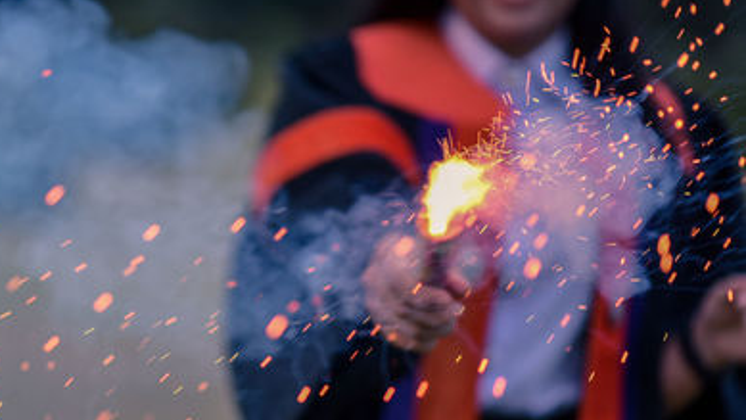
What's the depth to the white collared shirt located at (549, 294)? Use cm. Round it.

Roughly 175 cm.

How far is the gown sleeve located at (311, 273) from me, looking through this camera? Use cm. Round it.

It's about 181 cm away.

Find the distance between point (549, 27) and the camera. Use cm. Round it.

Maybe 180 cm.

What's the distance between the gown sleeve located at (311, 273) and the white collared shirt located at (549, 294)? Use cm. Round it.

Somewhere around 28 cm.

